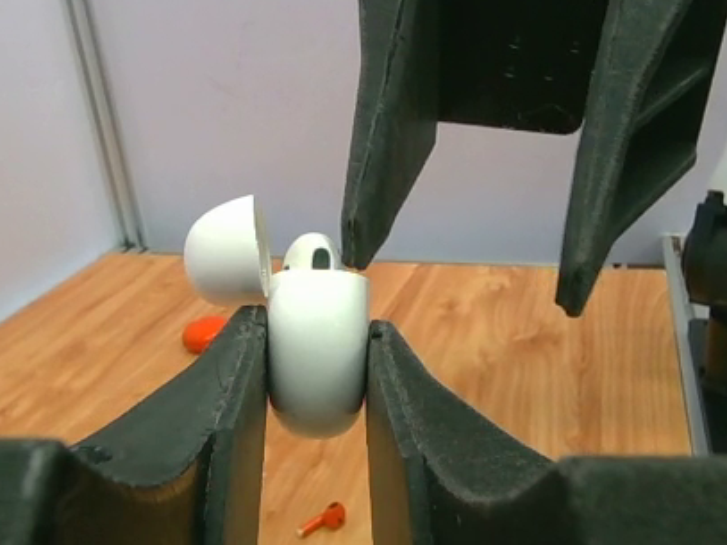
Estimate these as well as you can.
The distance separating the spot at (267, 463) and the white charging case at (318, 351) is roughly 412 mm.
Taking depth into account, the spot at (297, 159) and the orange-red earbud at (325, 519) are 561 mm apart.
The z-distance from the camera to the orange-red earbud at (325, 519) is 450 mm.
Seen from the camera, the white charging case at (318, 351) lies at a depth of 129 mm.
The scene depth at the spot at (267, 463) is 516 mm.
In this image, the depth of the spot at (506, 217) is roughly 863 mm.
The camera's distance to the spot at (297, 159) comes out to 915 mm.
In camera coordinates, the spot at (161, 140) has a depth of 969 mm.
